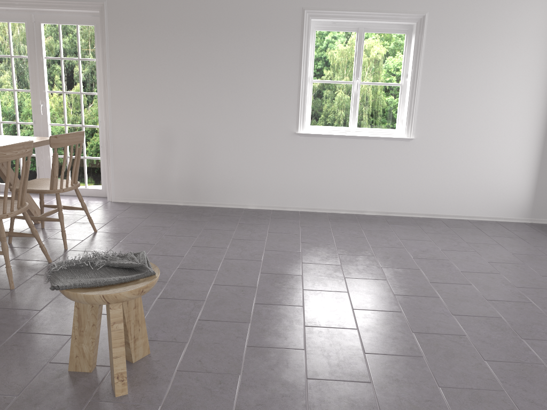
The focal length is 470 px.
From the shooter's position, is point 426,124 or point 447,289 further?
point 426,124

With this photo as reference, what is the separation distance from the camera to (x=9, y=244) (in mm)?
3791

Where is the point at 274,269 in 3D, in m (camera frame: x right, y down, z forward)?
(0.01, 0.48, 3.50)

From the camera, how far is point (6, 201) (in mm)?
3007

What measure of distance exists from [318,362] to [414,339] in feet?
1.99

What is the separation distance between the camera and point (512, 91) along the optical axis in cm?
484

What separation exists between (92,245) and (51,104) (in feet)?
7.43

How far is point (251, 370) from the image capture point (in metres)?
2.24

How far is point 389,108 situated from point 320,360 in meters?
3.48

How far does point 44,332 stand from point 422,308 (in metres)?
2.19

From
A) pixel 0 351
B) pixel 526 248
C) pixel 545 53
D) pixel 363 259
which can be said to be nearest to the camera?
pixel 0 351

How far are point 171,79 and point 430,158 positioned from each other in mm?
2853

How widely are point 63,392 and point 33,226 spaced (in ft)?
5.43

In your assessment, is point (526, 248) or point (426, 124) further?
point (426, 124)

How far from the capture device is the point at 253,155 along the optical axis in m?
5.11

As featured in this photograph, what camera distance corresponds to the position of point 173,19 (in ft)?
15.8

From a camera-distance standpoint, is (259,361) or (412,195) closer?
(259,361)

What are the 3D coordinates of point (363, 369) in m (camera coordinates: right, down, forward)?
(0.44, 0.79, 2.29)

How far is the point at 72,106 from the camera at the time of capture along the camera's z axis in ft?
17.3

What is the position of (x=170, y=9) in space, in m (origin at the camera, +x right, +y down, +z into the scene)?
(-1.04, -1.98, 4.79)

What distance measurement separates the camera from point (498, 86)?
4.83 m

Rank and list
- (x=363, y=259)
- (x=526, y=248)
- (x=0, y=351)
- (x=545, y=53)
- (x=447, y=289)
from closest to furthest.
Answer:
(x=0, y=351), (x=447, y=289), (x=363, y=259), (x=526, y=248), (x=545, y=53)

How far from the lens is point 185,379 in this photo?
215 centimetres
